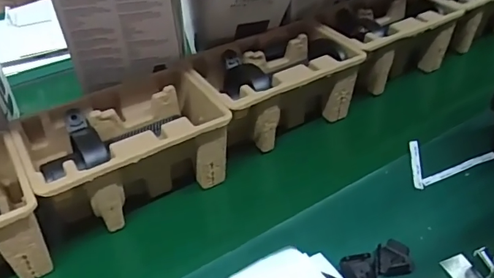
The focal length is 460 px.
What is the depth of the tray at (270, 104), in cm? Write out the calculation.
Edges: (231, 119), (365, 57)
Physical size ≈ 21.6 cm
Size in the image = √((365 - 231)² + (119 - 57)²) = 148 px
Distance from the camera = focal length × physical size / size in the image = 460 × 21.6 / 148 = 67.1 cm
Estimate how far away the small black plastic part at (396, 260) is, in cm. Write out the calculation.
Edges: (391, 238), (391, 276)
Physical size ≈ 4.0 cm
Size in the image = 276 - 238 = 38 px
Distance from the camera = focal length × physical size / size in the image = 460 × 4.0 / 38 = 48.4 cm
